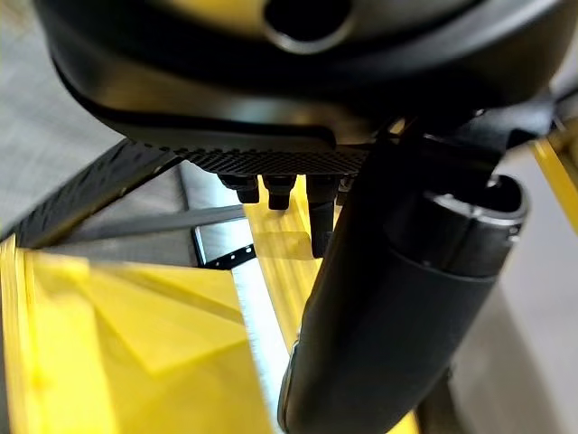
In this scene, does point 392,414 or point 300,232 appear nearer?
point 392,414

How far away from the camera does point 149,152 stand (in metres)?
0.319

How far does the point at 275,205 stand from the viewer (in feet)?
0.596

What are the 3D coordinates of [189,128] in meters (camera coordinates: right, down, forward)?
(-0.026, -0.022, 0.062)

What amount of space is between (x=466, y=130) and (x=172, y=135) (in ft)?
0.212

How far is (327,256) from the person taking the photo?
78mm

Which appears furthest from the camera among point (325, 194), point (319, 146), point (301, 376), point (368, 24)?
point (325, 194)

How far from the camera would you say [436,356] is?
0.232 ft

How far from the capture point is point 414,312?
0.214 feet

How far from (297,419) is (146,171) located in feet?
1.027

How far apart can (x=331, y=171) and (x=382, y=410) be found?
0.239ft

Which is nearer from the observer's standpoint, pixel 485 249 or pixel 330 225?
pixel 485 249

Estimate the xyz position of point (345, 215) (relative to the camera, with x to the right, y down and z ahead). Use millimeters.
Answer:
(11, -3, 70)

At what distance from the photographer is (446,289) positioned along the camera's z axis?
0.201 feet

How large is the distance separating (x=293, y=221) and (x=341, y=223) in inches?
5.13

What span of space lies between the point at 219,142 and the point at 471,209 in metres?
0.058

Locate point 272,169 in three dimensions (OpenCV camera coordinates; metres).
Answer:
(-0.010, -0.019, 0.089)

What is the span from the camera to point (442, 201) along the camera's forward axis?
56mm

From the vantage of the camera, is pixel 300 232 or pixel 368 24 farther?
pixel 300 232

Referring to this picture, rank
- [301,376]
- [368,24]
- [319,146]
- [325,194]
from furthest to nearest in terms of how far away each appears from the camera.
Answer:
[325,194], [301,376], [319,146], [368,24]

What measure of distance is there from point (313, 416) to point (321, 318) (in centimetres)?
3.4

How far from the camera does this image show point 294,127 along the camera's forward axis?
0.060 metres

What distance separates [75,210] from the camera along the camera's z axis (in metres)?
0.359
